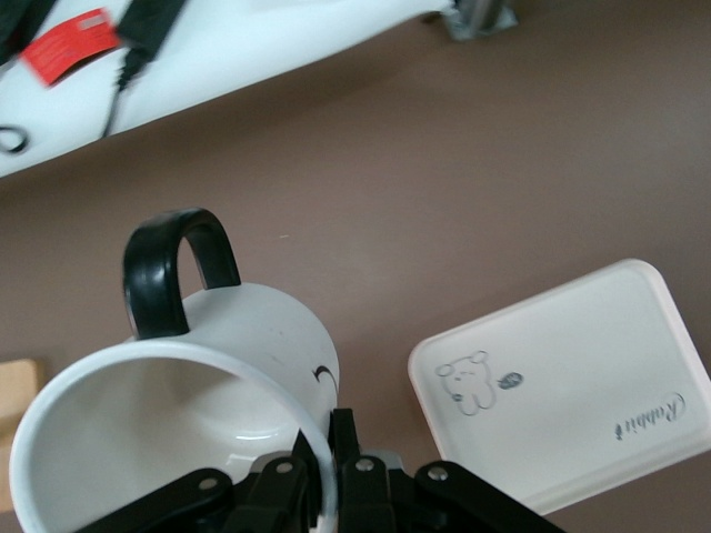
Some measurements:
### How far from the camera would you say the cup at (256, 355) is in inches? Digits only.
4.7

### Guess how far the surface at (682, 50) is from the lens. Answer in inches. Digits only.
20.4

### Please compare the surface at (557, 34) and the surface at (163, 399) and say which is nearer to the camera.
surface at (163, 399)

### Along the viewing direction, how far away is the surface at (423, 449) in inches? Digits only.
18.7

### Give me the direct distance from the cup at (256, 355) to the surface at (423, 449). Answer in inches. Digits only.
16.1

